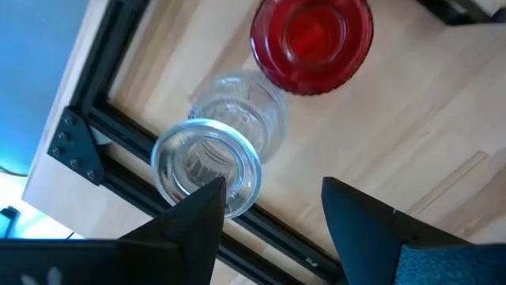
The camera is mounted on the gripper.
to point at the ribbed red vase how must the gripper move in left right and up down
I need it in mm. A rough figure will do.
13 mm to the right and 62 mm up
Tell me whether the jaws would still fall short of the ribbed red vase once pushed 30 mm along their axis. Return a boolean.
False
